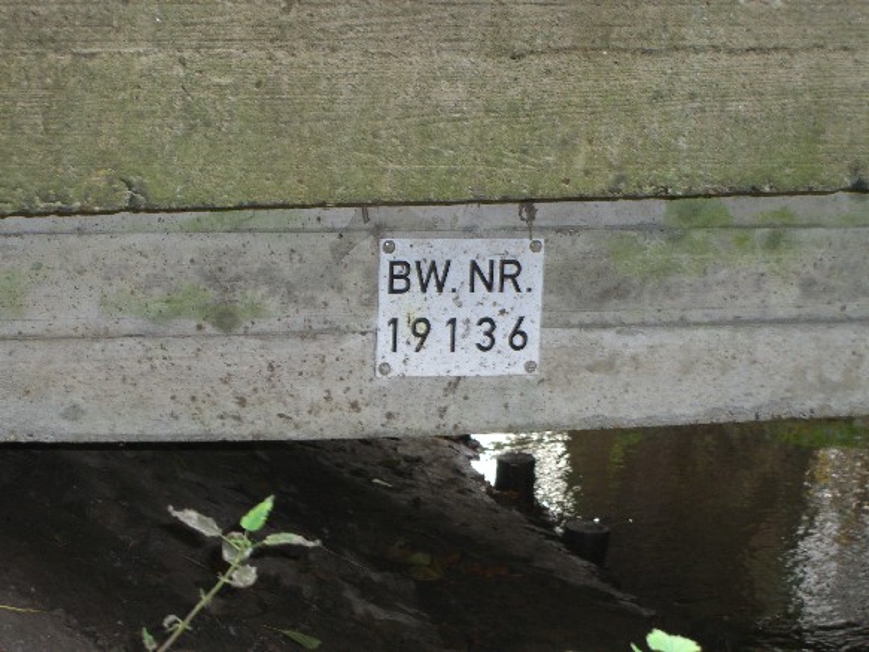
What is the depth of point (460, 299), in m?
2.962
